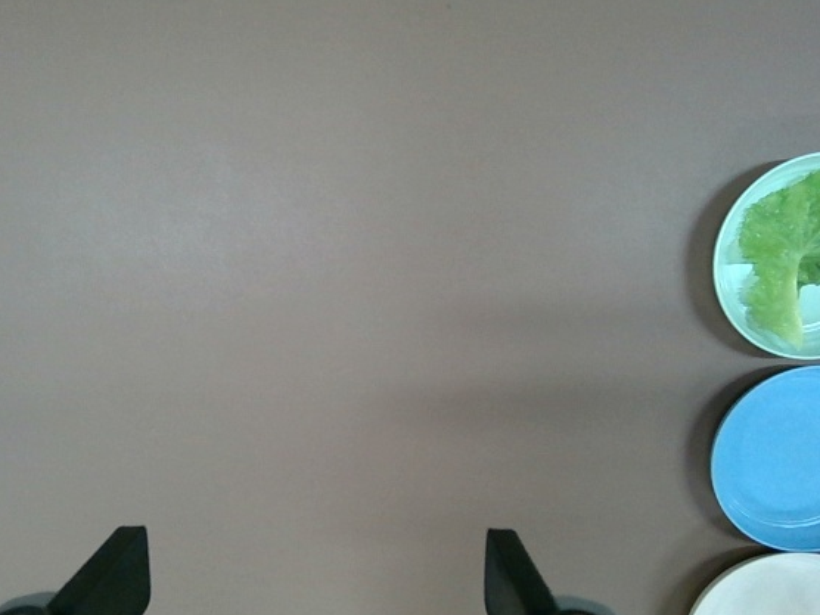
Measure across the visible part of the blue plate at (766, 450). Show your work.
Actual size ≈ 17.6 cm
Edge pixels: (765, 381), (765, 543)
Size in the image = 543 - 381 = 162 px
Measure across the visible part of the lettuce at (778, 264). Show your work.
Actual size ≈ 14.5 cm
Edge pixels: (778, 189), (778, 336)
Size in the image = 336 - 189 = 147 px
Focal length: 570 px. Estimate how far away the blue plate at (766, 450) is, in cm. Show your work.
Depth = focal length * actual size / size in the image = 570 * 17.6 / 162 = 61.9 cm
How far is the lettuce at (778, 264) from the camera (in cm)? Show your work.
Depth = focal length * actual size / size in the image = 570 * 14.5 / 147 = 56.2 cm
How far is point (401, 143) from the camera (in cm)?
57.2
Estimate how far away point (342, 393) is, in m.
0.61
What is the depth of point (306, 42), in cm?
56.1
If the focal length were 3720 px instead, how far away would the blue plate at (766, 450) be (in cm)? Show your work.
Depth = focal length * actual size / size in the image = 3720 * 17.6 / 162 = 404.1 cm
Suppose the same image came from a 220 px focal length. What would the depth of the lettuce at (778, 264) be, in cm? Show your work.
Depth = focal length * actual size / size in the image = 220 * 14.5 / 147 = 21.7 cm
